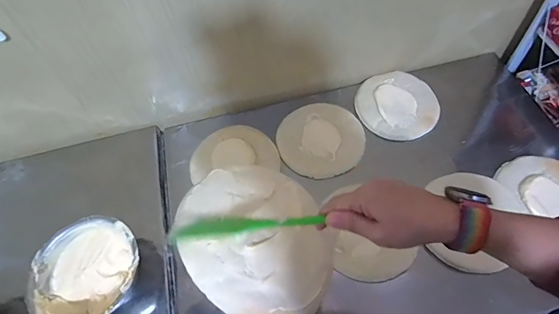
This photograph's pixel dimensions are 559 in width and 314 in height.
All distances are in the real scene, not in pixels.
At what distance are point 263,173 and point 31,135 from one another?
25.99 inches

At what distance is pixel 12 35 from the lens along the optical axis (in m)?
0.629

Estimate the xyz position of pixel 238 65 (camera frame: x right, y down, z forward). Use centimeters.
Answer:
(-9.2, -20.9, 81.6)

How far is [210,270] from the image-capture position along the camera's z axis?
360mm

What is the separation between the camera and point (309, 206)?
1.547 feet

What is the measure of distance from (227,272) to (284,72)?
0.597m

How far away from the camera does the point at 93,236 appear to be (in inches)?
27.18

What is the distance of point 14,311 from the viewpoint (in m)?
0.737

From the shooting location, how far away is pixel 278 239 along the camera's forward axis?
41.0 cm

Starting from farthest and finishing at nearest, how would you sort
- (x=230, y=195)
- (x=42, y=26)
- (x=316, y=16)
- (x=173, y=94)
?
(x=173, y=94)
(x=316, y=16)
(x=42, y=26)
(x=230, y=195)

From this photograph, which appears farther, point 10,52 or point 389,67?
point 389,67

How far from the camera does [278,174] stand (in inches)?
19.47

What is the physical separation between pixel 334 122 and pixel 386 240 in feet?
1.765

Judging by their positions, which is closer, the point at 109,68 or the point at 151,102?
the point at 109,68

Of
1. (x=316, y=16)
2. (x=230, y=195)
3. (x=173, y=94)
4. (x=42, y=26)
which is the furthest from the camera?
(x=173, y=94)

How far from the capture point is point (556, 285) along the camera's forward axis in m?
0.323

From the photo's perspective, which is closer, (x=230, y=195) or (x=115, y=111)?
(x=230, y=195)

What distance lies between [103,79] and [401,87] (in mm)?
680

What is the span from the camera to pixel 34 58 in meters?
0.686

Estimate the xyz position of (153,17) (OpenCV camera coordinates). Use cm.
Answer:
(-23.5, -26.0, 66.7)

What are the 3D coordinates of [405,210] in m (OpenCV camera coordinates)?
(0.116, 0.049, 0.326)

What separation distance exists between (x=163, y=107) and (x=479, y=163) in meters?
0.744

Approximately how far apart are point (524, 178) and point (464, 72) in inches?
13.04
